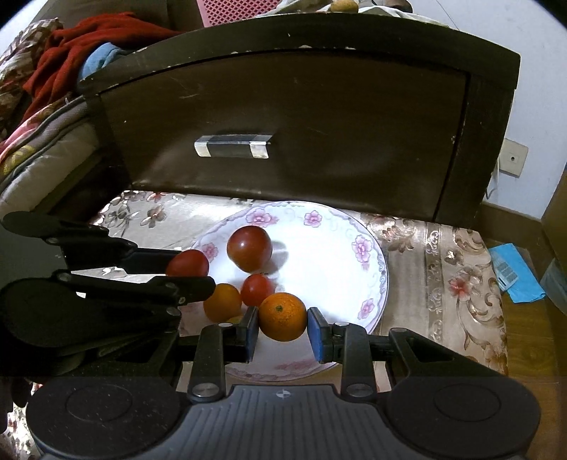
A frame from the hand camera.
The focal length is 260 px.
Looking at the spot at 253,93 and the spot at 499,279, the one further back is the spot at 499,279.
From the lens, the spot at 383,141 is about 21.9 cm away.
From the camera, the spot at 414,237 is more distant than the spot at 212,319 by 5.2 cm.
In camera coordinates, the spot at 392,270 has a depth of 23.6 cm.
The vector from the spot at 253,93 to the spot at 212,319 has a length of 21.3 cm.
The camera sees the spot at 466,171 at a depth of 20.1 cm.
